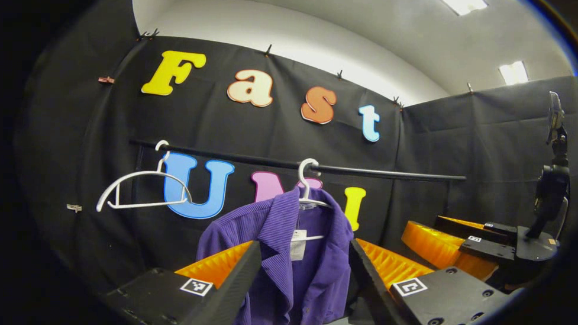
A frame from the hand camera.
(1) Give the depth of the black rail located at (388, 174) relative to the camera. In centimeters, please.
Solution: 35.3 cm.
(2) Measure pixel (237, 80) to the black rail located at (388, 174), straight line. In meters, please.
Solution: 0.866 m.
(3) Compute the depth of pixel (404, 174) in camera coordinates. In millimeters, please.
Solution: 350 mm.
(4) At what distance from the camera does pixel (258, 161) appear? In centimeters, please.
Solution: 39.7 cm.
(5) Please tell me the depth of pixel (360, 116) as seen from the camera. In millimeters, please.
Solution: 1091 mm.
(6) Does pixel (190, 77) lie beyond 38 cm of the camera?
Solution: Yes.
